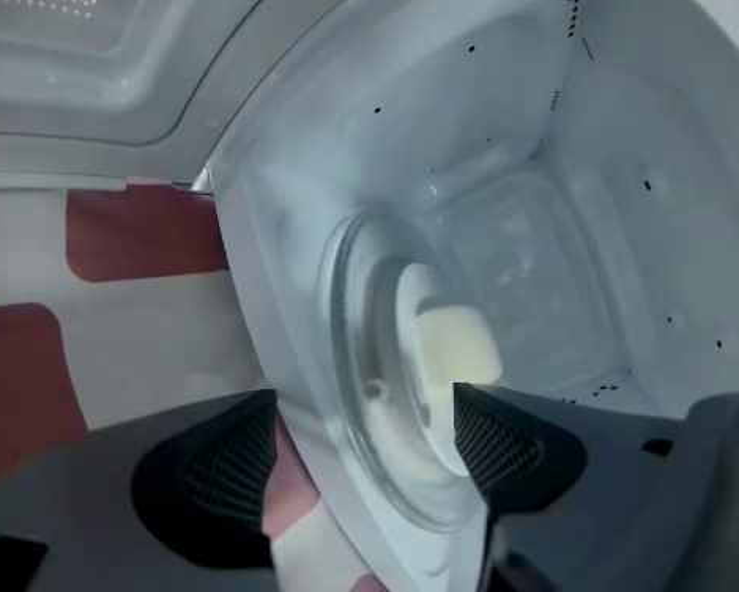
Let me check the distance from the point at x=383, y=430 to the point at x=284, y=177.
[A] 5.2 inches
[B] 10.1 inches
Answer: [A] 5.2 inches
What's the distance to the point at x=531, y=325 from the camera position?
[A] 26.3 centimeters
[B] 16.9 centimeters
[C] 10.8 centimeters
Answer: [A] 26.3 centimeters
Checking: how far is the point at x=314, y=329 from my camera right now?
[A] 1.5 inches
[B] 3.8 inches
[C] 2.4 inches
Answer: [B] 3.8 inches
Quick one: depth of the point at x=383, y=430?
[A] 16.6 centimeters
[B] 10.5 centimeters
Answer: [B] 10.5 centimeters
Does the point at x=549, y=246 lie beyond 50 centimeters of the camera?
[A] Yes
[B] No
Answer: [B] No
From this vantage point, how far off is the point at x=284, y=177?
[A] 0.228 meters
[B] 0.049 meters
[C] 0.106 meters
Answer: [C] 0.106 meters
